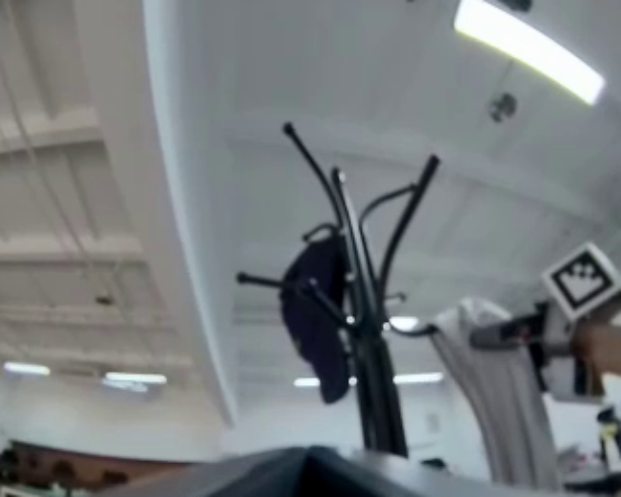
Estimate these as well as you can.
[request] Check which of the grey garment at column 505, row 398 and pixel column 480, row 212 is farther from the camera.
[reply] Pixel column 480, row 212
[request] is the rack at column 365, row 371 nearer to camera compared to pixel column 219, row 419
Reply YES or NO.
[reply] YES
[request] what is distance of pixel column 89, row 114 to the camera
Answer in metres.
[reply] 2.187 m
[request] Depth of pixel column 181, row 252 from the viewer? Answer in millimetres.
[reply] 1335 mm
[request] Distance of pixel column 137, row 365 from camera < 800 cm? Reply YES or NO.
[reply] YES
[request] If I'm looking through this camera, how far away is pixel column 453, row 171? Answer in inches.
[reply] 117.4 in
